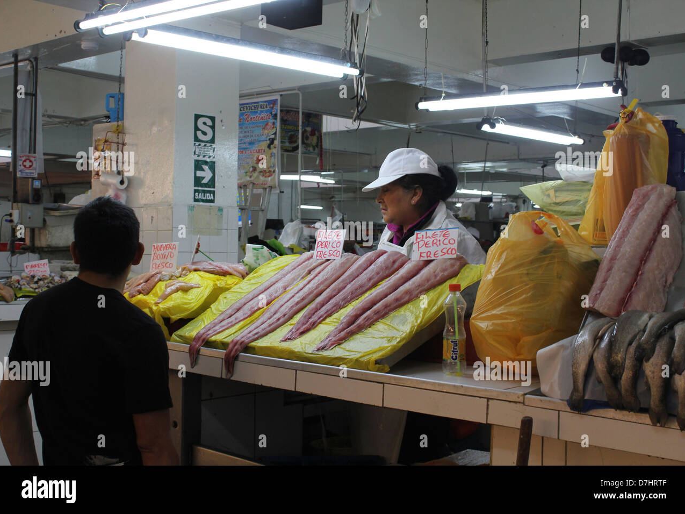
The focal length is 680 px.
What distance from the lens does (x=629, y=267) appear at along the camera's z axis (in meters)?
2.16

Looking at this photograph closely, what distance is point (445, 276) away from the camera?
8.72 feet

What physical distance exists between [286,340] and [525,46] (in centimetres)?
641

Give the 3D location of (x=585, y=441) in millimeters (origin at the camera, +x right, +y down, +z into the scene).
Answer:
(650, 493, 1804)

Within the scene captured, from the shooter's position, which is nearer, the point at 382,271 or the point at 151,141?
the point at 382,271

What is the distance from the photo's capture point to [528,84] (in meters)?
9.05

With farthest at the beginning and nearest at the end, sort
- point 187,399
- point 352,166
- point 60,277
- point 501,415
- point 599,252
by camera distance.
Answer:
point 352,166
point 60,277
point 187,399
point 599,252
point 501,415

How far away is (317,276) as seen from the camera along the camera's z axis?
3.16 metres

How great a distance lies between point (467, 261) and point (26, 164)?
4792 mm

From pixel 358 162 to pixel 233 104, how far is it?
387 inches

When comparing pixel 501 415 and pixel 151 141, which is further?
pixel 151 141

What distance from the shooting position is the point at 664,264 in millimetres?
2158

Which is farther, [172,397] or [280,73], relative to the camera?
[280,73]

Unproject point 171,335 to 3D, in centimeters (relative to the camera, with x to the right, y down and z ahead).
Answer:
(-85, 39, 335)

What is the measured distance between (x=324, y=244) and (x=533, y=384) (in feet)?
4.79

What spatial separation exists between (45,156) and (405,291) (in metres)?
14.2

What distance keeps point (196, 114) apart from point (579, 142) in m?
6.17

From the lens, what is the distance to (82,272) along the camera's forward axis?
6.95 ft

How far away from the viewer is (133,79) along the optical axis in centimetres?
600

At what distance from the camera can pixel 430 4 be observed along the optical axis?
7.87 metres

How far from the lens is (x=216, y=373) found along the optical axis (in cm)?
290

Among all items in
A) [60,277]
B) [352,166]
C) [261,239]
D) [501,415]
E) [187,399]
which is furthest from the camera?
[352,166]

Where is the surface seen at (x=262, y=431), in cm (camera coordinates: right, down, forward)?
(-39, 85, 331)
